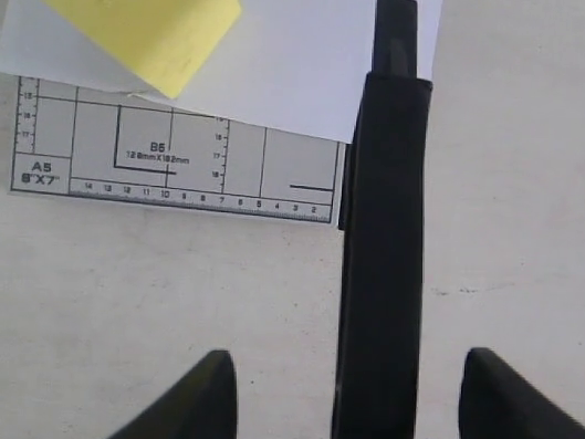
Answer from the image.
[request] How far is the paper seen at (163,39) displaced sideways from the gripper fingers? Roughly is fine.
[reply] left by 8 cm
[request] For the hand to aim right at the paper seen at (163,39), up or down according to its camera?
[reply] up
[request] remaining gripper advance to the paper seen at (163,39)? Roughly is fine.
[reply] 15 cm
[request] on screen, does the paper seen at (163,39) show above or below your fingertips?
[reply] above
